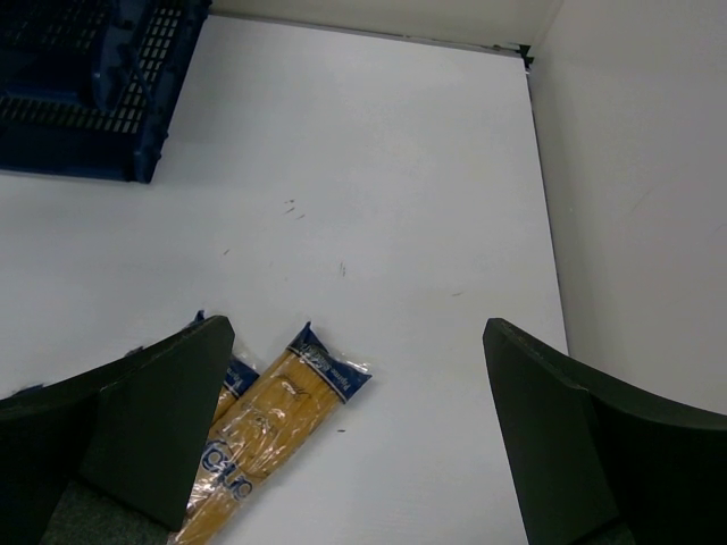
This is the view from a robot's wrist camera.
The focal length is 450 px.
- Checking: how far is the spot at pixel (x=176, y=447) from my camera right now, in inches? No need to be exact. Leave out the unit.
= 4
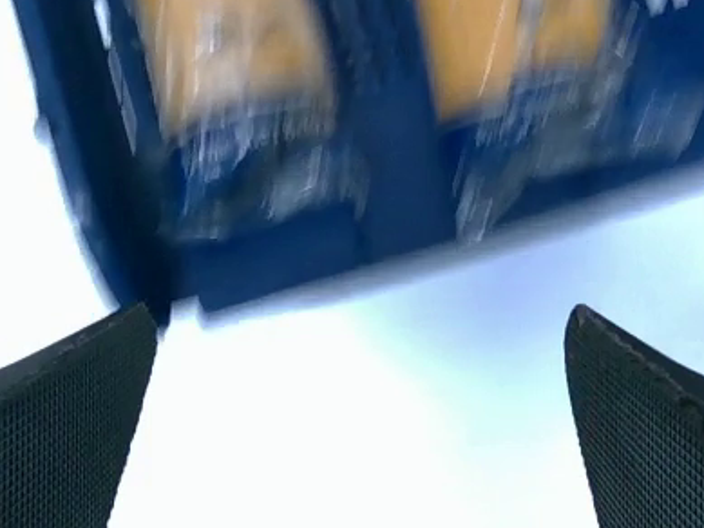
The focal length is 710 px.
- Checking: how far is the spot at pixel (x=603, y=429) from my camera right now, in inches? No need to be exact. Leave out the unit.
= 5
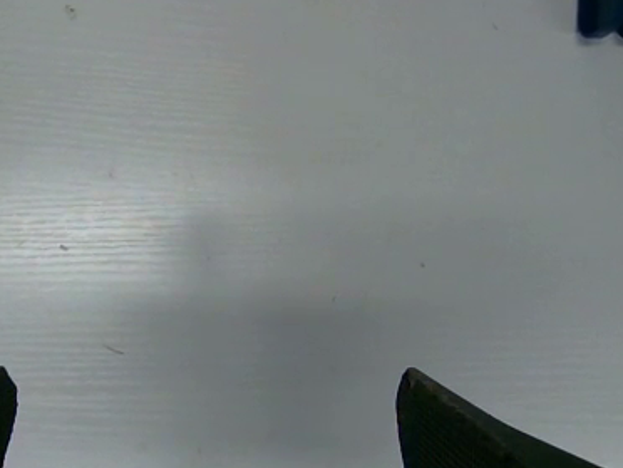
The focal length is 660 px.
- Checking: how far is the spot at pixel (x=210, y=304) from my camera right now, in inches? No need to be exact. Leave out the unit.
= 13
